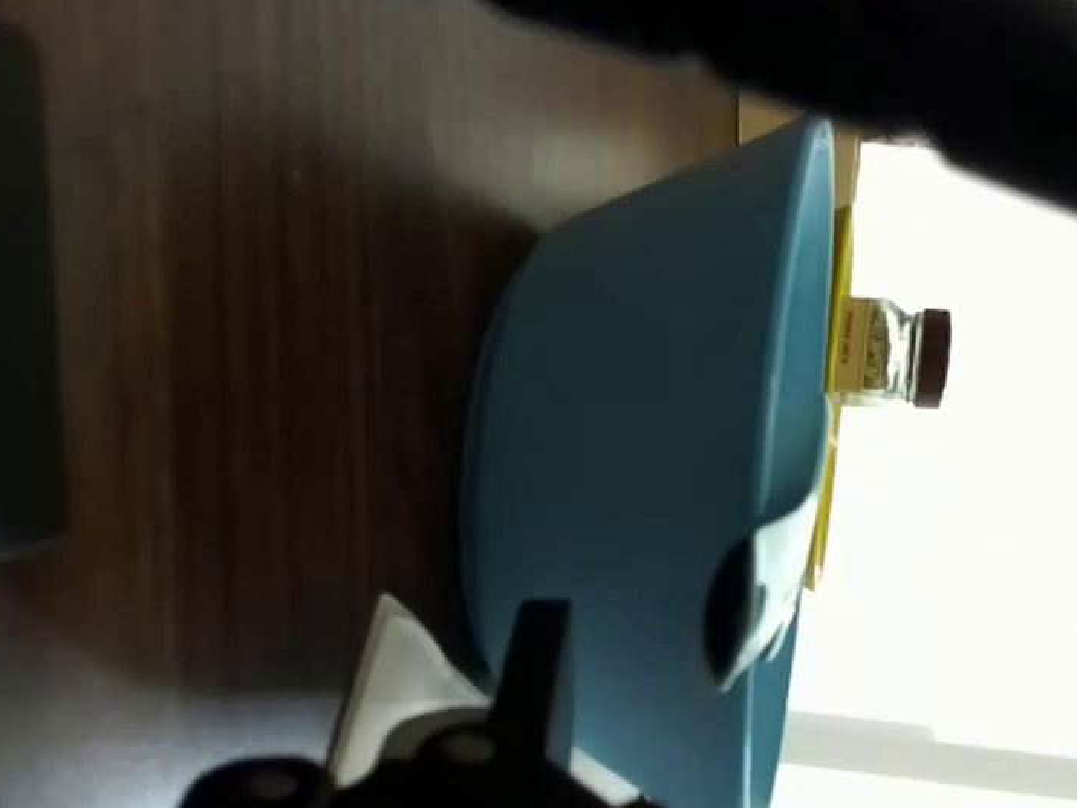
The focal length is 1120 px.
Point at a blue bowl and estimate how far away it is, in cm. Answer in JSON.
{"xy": [647, 417], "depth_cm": 20.0}
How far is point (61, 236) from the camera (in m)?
0.114
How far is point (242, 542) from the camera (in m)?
0.153
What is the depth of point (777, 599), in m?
0.201
